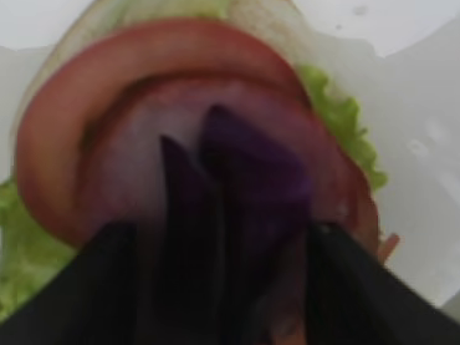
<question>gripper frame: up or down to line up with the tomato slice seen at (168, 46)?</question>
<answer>up</answer>
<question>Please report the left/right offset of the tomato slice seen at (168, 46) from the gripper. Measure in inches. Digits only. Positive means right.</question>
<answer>-0.4</answer>
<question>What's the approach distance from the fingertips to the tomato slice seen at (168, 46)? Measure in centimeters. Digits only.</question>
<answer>1.2</answer>
